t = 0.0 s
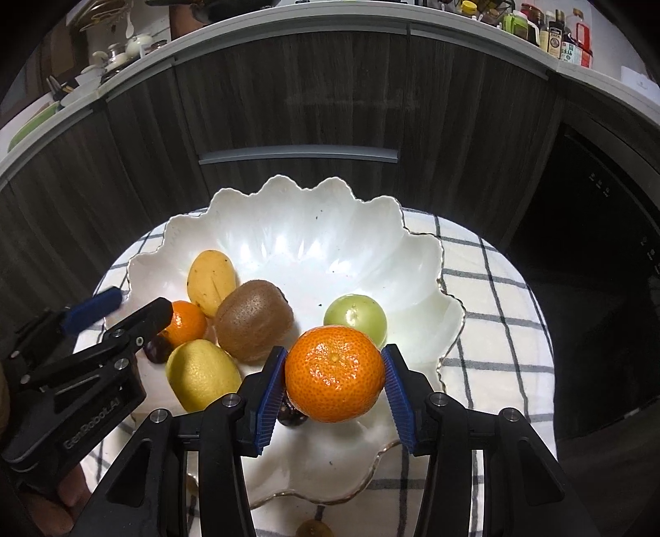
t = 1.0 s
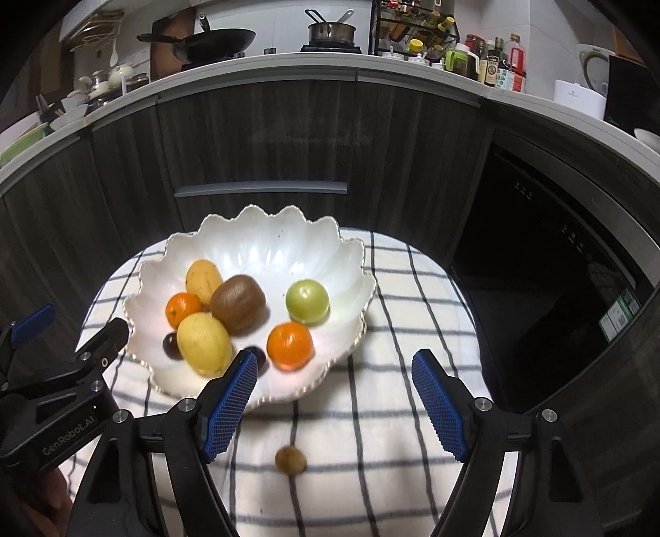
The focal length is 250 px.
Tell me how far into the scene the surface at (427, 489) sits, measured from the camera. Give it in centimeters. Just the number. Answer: 16.4
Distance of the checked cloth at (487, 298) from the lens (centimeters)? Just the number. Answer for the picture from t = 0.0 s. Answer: 23.7
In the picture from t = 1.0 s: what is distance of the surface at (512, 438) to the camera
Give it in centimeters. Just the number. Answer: 5.6
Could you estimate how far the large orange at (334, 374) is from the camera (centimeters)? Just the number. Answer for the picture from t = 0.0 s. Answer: 9.4
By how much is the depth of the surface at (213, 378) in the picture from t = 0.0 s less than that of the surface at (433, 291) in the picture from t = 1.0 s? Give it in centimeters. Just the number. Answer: 20.2
